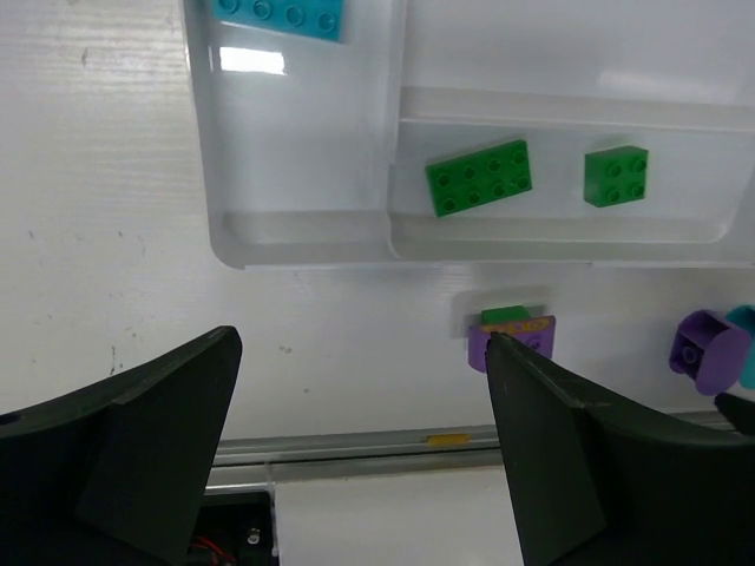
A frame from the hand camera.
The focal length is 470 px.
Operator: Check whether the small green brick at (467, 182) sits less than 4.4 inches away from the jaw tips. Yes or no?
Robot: no
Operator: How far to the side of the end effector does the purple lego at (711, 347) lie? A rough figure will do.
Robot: 10 inches right
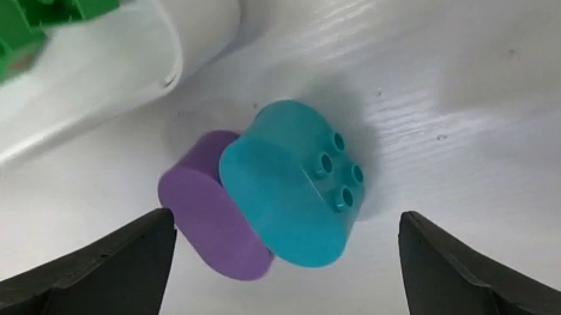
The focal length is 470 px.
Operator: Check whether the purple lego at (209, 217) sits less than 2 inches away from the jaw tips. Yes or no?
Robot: no
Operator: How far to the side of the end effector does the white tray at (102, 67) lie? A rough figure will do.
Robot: 3 inches left
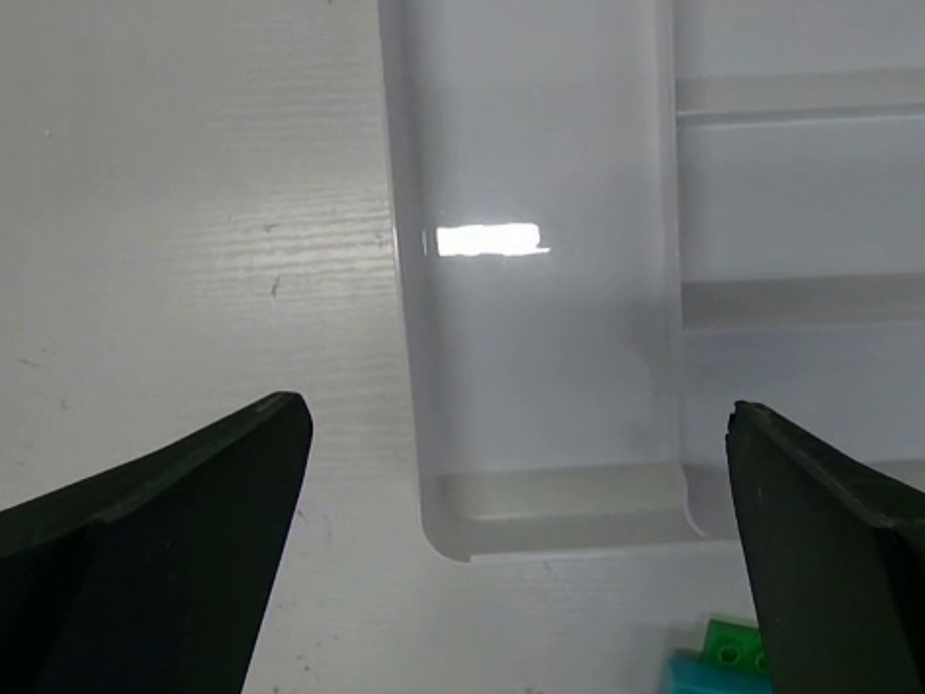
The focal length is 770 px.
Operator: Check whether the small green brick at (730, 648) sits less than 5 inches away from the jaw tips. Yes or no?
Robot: no
